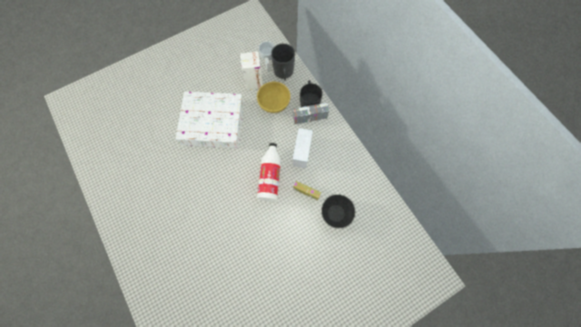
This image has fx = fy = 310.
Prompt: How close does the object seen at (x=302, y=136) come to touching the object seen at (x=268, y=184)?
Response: 4.3 cm

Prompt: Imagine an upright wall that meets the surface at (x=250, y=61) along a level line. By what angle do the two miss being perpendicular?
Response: 0°

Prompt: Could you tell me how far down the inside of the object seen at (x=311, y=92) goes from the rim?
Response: 6.8 cm

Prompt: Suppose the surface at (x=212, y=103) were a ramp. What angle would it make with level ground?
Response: 0°

